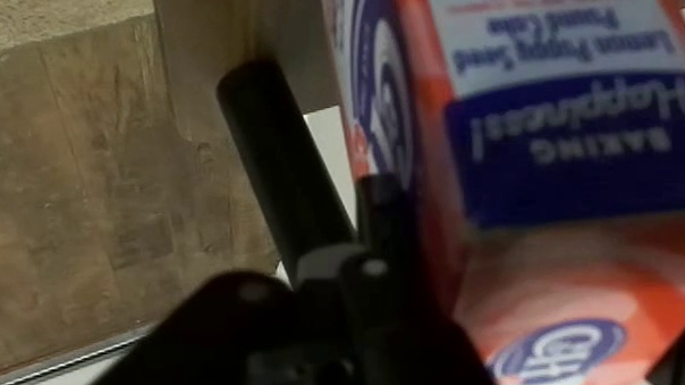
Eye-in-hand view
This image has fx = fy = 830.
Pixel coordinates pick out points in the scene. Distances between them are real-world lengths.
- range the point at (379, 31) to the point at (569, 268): 5.6 cm
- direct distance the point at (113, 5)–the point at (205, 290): 125.2 cm
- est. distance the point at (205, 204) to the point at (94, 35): 68.0 cm
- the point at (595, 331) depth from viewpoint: 12.9 cm
